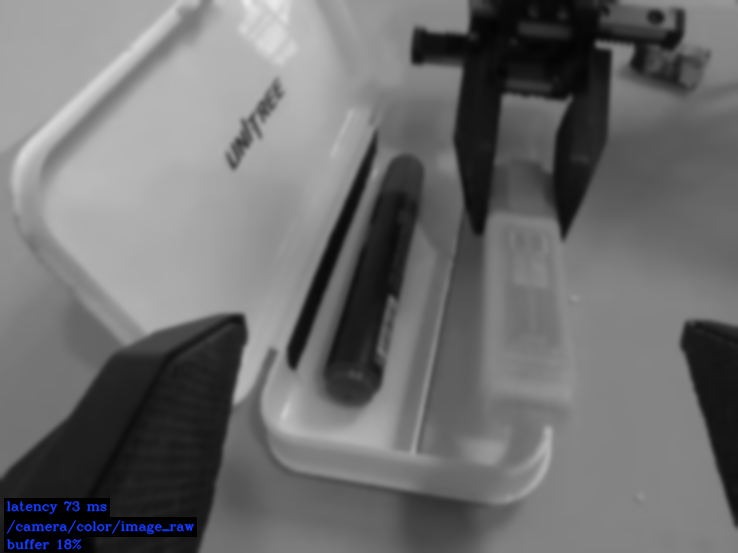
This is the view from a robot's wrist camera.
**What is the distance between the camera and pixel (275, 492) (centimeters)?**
19.2

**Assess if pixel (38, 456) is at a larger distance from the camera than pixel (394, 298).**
No

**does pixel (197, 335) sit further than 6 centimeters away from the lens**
Yes

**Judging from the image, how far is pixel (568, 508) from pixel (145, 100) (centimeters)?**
16.9

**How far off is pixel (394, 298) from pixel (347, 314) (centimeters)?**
1.9

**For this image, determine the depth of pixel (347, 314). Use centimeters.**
21.9

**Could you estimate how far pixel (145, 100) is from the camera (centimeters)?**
19.0

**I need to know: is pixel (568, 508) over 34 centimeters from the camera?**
No

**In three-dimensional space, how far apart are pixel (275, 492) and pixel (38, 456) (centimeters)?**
13.5

